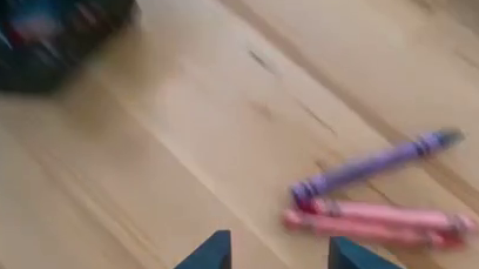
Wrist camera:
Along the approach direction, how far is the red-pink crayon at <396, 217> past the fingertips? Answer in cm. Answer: Roughly 8.1 centimeters.
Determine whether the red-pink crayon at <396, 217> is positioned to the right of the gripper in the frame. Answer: Yes
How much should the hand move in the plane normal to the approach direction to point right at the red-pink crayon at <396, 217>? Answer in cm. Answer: Right by 6.3 centimeters, down by 2.9 centimeters.
